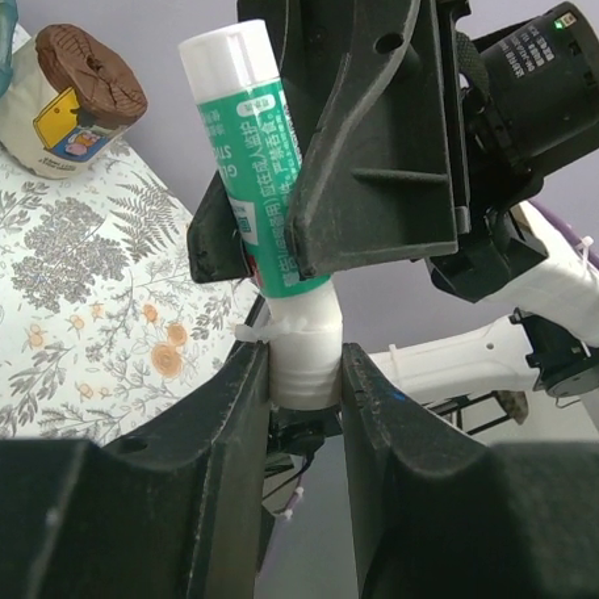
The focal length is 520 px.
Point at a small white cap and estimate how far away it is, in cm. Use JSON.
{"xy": [231, 59], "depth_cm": 10.4}
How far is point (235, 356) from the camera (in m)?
0.13
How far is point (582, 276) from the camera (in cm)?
36.2
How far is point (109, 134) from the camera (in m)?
0.52
